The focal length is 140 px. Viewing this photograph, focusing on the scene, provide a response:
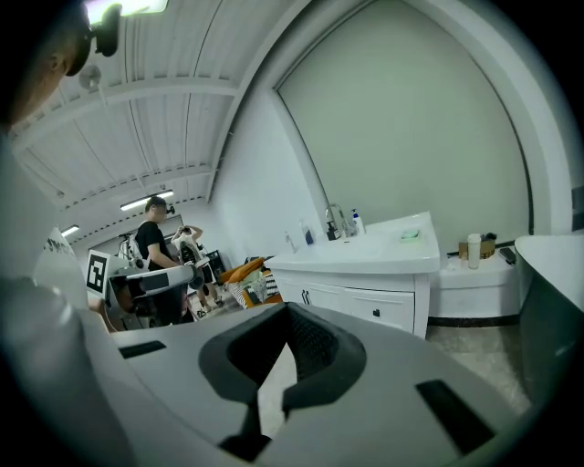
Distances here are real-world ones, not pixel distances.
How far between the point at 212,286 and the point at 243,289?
158.3 centimetres

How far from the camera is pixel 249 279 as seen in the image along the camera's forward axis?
1654 millimetres

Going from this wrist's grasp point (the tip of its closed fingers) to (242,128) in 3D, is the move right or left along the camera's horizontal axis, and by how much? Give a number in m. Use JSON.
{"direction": "left", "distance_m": 0.660}

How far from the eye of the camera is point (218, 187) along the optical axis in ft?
9.816

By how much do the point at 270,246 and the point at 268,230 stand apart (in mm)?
251

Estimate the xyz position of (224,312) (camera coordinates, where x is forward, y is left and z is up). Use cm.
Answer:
(203.2, 110.7, -132.1)

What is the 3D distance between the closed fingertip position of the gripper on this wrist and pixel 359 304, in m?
0.604

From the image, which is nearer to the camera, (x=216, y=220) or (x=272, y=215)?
(x=272, y=215)

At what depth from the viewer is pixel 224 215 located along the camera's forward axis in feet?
10.885

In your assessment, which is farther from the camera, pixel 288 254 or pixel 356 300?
pixel 288 254

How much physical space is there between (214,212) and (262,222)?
116.77 inches

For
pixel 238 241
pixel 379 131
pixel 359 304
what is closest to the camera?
pixel 359 304

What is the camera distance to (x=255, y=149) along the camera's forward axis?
1499 mm

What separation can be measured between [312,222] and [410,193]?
79.0cm

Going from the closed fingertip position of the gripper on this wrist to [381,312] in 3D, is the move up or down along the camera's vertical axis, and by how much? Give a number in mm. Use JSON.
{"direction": "down", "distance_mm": 268}

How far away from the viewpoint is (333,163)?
1071 mm

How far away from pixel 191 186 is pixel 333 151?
3714 millimetres

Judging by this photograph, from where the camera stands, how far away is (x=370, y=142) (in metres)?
0.795

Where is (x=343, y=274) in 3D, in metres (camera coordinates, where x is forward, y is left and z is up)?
(0.564, -0.231, -0.171)

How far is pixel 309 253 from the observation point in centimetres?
89.4

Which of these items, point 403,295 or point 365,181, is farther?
point 365,181

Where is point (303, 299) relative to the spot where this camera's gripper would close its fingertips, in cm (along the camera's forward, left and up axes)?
(75.9, -9.5, -38.0)

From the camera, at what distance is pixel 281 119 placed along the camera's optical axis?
1107 mm

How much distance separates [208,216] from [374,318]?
15.458 feet

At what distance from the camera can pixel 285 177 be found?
50.93 inches

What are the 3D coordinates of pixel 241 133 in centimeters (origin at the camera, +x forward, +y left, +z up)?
(163.6, 69.2, 143.4)

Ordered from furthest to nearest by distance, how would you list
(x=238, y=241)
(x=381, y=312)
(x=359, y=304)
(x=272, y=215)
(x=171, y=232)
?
(x=171, y=232)
(x=238, y=241)
(x=272, y=215)
(x=359, y=304)
(x=381, y=312)
